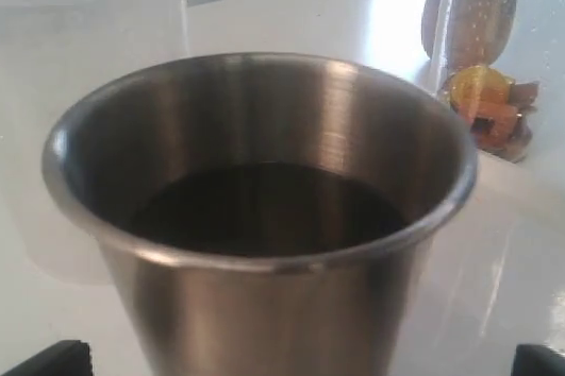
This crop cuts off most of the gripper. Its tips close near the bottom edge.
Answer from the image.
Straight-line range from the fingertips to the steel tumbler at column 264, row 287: 5 cm.
